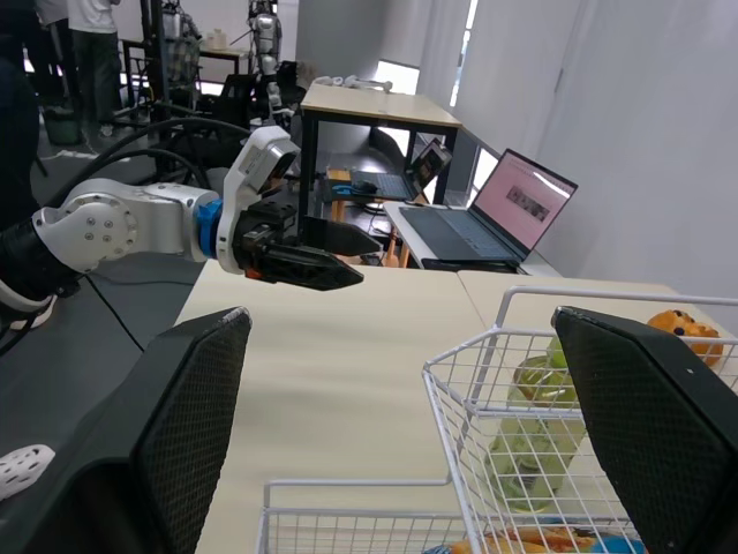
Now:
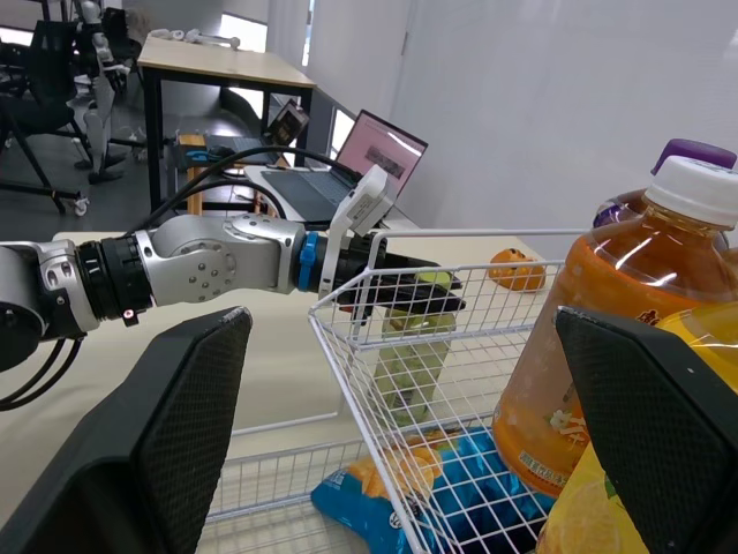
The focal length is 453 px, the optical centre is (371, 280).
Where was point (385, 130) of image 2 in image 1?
[531, 170]
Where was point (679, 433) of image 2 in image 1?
on the gripper
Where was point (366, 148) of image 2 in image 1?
[508, 187]
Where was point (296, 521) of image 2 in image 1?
out of view
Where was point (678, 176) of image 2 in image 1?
out of view
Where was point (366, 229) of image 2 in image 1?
moved
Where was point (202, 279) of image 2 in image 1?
moved
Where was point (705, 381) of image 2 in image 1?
on the gripper
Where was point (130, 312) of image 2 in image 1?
moved
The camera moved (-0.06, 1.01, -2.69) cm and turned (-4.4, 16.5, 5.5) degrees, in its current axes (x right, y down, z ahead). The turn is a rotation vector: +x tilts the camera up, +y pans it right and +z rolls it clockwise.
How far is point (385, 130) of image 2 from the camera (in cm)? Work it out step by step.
In image 1: (531, 170)
Lens distortion: small
Without the rotation = (531, 170) rotated by (4.4, -16.5, -5.5) degrees = (384, 131)
Shift in x = 384 − 385 = -1 px, too small to triangulate
Estimated depth ≈ 117.7 cm
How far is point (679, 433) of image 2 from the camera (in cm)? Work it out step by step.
In image 1: it moves with the camera, so can't triangulate
Estimated depth ≈ 6.4 cm
